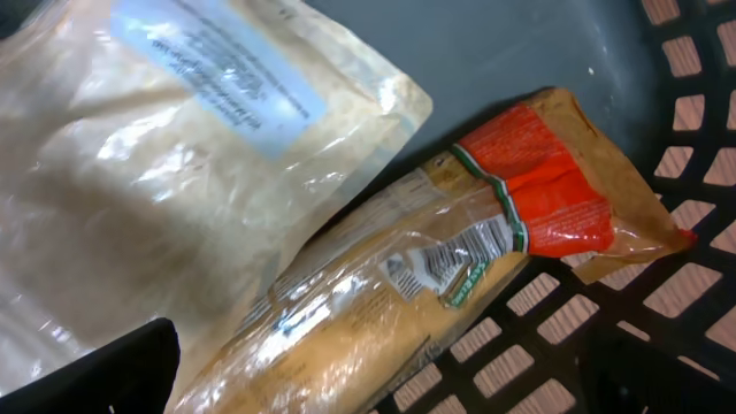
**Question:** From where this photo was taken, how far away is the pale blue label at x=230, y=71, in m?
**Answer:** about 0.138 m

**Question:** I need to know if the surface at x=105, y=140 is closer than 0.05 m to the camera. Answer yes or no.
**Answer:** no

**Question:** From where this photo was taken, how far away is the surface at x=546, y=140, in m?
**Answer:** about 0.159 m

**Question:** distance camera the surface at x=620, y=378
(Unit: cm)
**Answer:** about 7.0 cm

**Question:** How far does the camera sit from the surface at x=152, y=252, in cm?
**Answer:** about 13.8 cm

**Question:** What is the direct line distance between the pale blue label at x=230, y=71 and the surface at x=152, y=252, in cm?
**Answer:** about 7.3 cm

